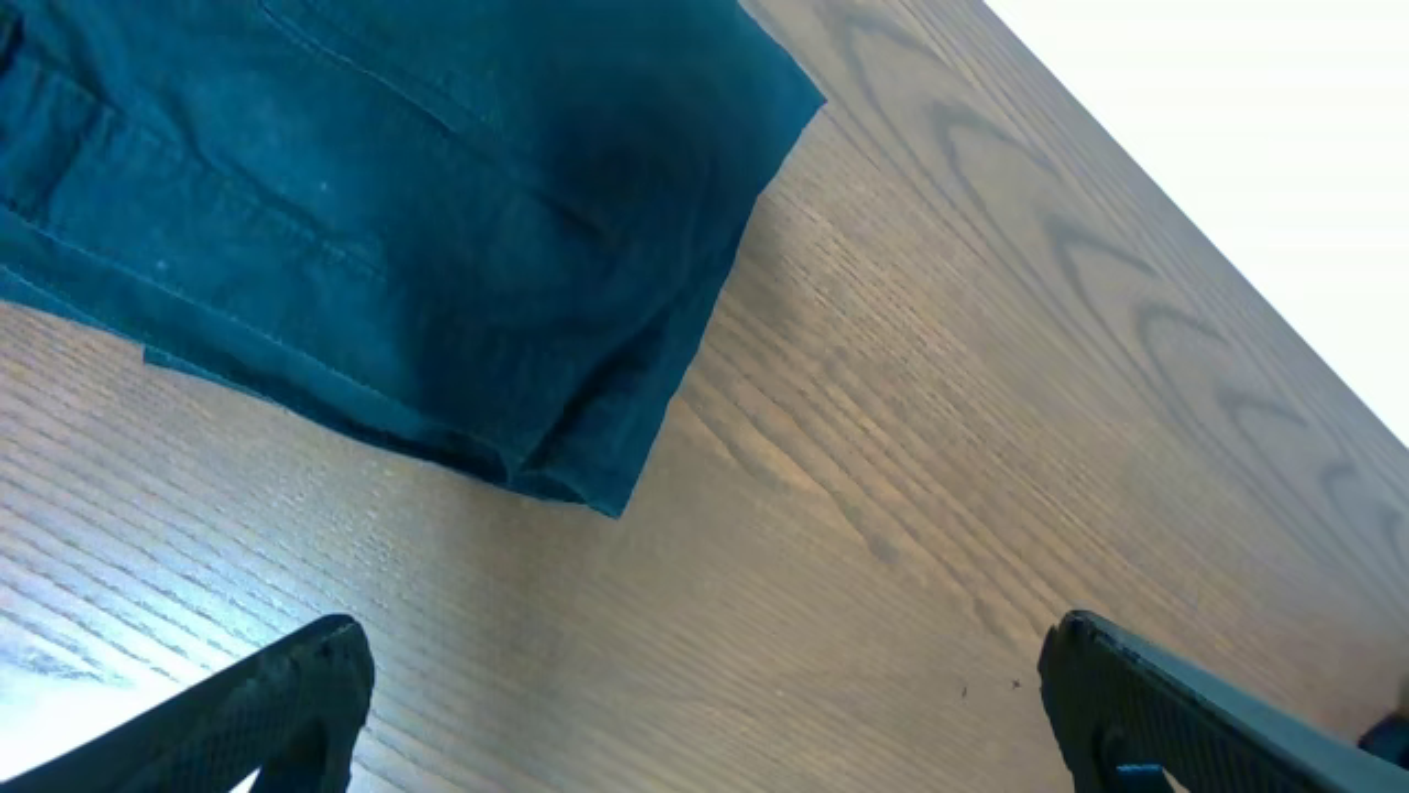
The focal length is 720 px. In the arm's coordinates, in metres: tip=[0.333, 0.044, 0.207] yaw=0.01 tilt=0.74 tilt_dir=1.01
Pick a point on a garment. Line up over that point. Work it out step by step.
Garment: pixel (388, 201)
Spot straight below the gripper: (467, 552)
Offset right in the image: about -0.041 m
Offset up in the image: about 0.124 m
Image right, in the arm's axes = (cos(yaw), sin(yaw)) = (cos(0.01), sin(0.01)) = (1.000, 0.010)
Image up, in the arm's axes = (-sin(yaw), cos(yaw)) = (-0.010, 1.000)
Move = offset right * image right + offset up * image up = -0.041 * (1.000, 0.010) + 0.124 * (-0.010, 1.000) = (-0.042, 0.124) m
Goal = tip + move = (0.333, 0.044) + (-0.042, 0.124) = (0.291, 0.168) m
Distance to move = sqrt((-0.042)^2 + 0.124^2) = 0.131 m
Lined up before the move (within 0.02 m)? 0.131 >= 0.02, so no
